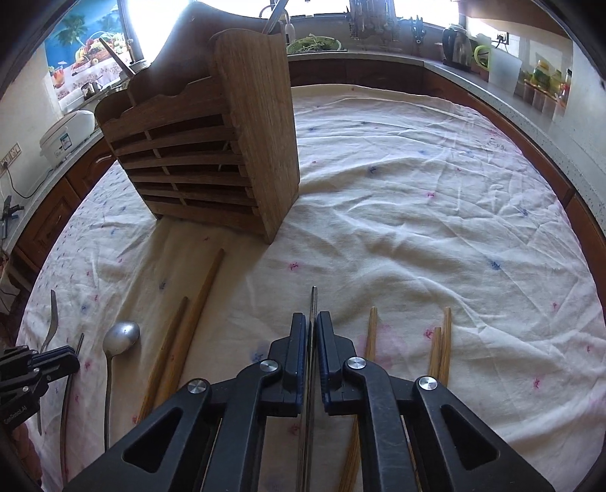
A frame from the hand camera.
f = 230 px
Query: For the log: distance between point <217, 248> and point <502, 243>?
A) 22.9 centimetres
B) 33.7 centimetres
Result: A
Query: Depth to point <483, 224>, please.
A) 9.2 centimetres
B) 15.4 centimetres
C) 25.6 centimetres
Result: B
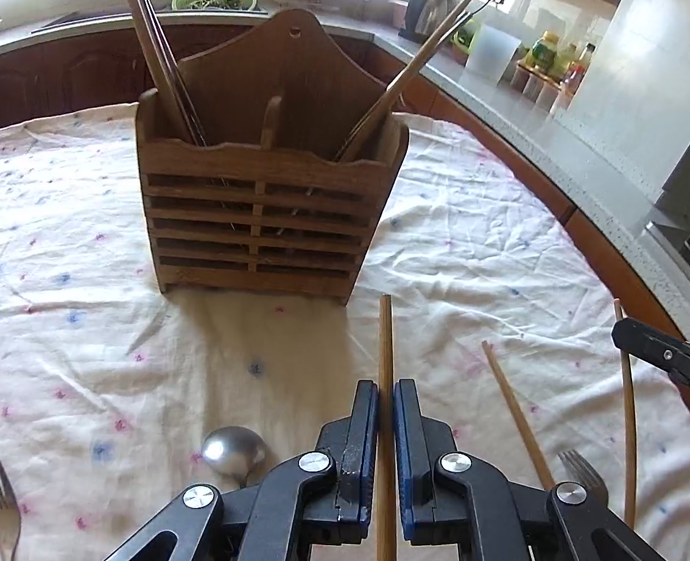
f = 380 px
Query: For the log: distance between point <678, 293> and point <184, 393>?
A) 54.2 centimetres
B) 32.6 centimetres
C) 19.6 centimetres
D) 11.7 centimetres
Result: A
Query: Depth to point <335, 340>, please.
A) 25.6 centimetres
B) 14.0 centimetres
C) 46.7 centimetres
Result: A
